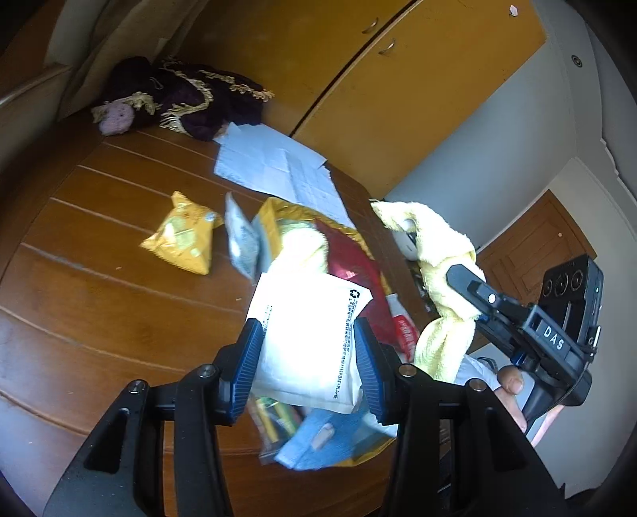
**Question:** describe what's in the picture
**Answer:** A black gripper with blue finger pads is at a white packet over a pile of packets and cloths on a slatted wooden surface, with another black gripper device and a yellow cloth on the right and cupboards behind.

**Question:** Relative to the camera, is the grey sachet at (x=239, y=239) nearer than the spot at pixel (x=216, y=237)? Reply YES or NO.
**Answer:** YES.

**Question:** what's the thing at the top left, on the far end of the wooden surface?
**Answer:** dark purple cloth with gold fringe

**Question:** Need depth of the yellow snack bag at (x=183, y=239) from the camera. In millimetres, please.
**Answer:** 199 millimetres.

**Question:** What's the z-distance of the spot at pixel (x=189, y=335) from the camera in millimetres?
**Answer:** 177 millimetres.

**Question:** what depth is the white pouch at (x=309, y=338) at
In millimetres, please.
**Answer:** 113 millimetres.

